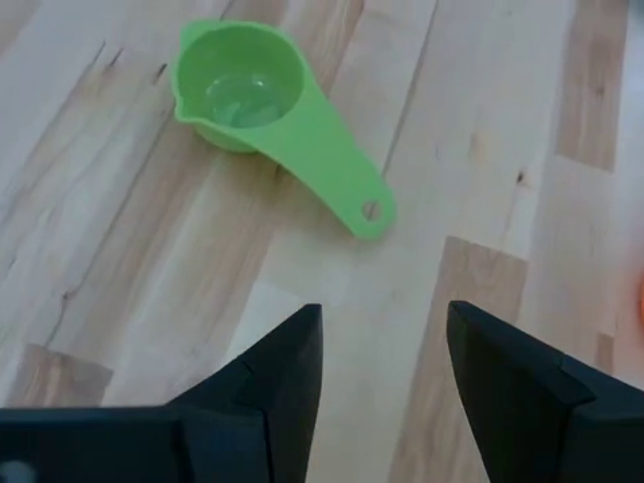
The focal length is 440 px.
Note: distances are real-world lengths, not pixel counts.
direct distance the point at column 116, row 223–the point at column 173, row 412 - 0.22 meters.
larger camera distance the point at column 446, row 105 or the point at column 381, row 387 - The point at column 446, row 105.
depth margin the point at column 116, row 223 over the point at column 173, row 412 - 0.20 meters.
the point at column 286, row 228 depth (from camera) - 0.24 meters.
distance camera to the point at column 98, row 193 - 0.24 meters.
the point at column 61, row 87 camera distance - 0.26 meters.
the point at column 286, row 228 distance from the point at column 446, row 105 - 0.13 meters.
